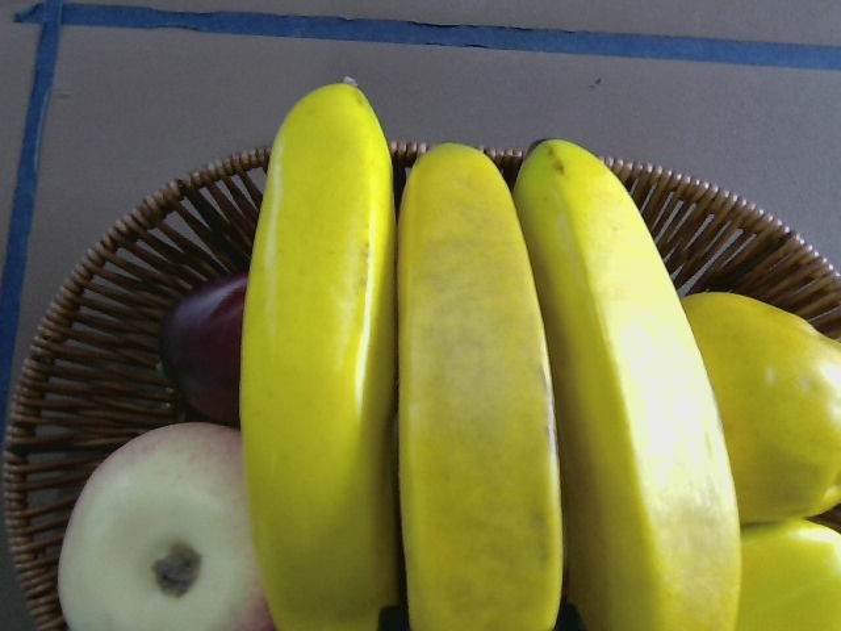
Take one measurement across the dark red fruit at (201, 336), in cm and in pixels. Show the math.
Physical size ~ 4.3 cm
Edge pixels: (197, 410), (205, 284)
Size in the image = sqrt((205 - 197)**2 + (410 - 284)**2) = 126 px
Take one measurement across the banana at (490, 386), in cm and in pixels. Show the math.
Physical size ~ 3.1 cm
Edge pixels: (400, 390), (550, 385)
Size in the image = sqrt((550 - 400)**2 + (390 - 385)**2) = 150 px
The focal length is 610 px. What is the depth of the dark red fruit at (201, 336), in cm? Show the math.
Distance = focal length * physical size / size in the image = 610 * 4.3 / 126 = 20.8 cm
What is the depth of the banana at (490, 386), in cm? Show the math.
Distance = focal length * physical size / size in the image = 610 * 3.1 / 150 = 12.6 cm
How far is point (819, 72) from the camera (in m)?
0.253
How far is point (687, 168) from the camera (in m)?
0.253
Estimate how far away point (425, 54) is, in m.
0.262
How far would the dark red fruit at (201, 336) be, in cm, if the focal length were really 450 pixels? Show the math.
Distance = focal length * physical size / size in the image = 450 * 4.3 / 126 = 15.4 cm
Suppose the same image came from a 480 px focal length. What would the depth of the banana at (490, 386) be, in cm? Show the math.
Distance = focal length * physical size / size in the image = 480 * 3.1 / 150 = 9.9 cm
